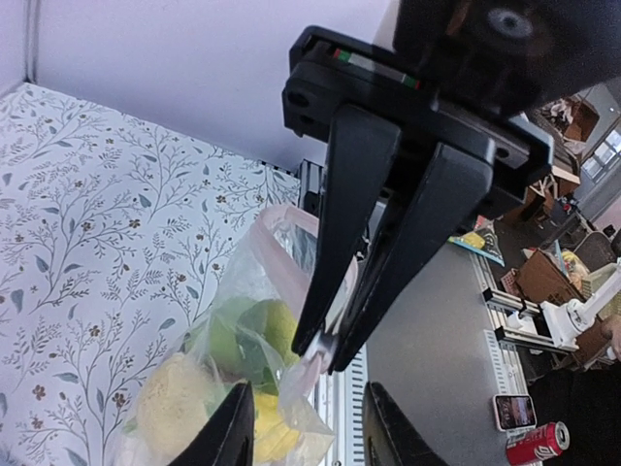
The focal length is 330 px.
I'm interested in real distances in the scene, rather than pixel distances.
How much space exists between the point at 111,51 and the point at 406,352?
83.1 centimetres

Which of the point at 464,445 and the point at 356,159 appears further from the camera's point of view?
the point at 464,445

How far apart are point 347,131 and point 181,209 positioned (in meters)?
0.472

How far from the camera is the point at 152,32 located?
53.5 cm

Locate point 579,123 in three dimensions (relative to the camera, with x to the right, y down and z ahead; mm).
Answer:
(3556, -1366, 3158)

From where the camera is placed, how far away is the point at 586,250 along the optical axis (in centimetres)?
132.2

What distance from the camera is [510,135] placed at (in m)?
0.097

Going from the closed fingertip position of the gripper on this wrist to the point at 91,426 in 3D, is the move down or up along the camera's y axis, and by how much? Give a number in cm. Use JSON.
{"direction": "down", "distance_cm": 16.0}

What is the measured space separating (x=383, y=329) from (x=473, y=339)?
0.804 ft

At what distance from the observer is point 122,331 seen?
1.138 feet

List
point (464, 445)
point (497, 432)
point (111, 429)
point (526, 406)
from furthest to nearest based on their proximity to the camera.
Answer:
point (526, 406), point (497, 432), point (464, 445), point (111, 429)

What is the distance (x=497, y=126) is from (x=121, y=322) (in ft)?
1.368

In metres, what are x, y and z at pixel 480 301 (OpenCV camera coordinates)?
(0.417, 0.175, 0.709)

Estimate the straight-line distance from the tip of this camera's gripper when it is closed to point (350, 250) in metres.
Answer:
0.047

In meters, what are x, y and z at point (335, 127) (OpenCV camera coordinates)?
(0.008, -0.029, 0.093)

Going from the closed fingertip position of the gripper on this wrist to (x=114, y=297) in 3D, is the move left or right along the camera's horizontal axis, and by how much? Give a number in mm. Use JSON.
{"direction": "left", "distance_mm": 247}

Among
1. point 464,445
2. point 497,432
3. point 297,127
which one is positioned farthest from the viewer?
point 497,432

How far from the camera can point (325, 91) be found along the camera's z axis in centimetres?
9.5

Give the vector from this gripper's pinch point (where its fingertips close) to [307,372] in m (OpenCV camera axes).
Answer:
(0.000, -0.004, 0.009)

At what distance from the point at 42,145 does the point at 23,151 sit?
0.127 feet

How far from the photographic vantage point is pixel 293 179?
697mm

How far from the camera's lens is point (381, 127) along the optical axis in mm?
91

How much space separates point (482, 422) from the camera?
473 millimetres

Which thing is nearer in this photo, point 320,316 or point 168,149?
point 320,316

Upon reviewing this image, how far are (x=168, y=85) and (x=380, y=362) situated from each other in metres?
0.669

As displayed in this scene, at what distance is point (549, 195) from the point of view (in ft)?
12.077

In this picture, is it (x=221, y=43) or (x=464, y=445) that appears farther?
(x=221, y=43)
